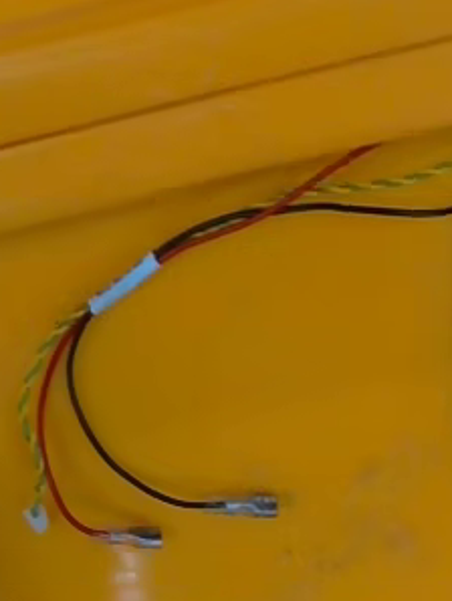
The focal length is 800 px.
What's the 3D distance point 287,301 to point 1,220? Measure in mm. Around 94 millimetres.
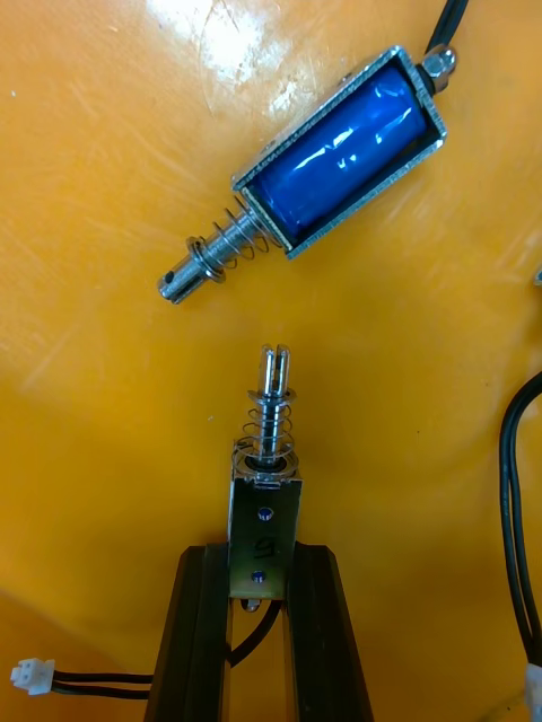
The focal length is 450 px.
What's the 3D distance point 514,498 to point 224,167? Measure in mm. Around 92 millimetres.
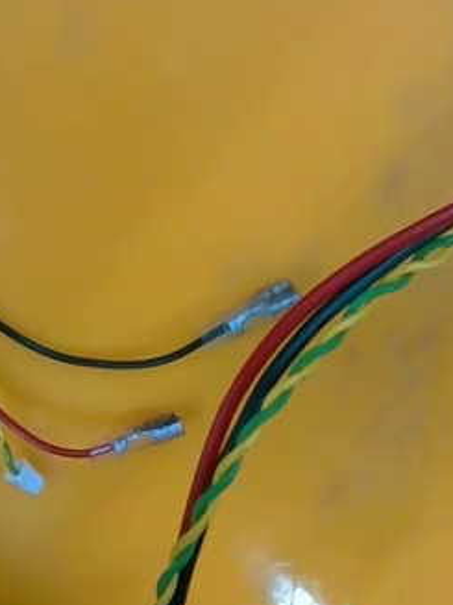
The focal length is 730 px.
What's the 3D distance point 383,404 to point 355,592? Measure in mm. Around 54 millimetres.
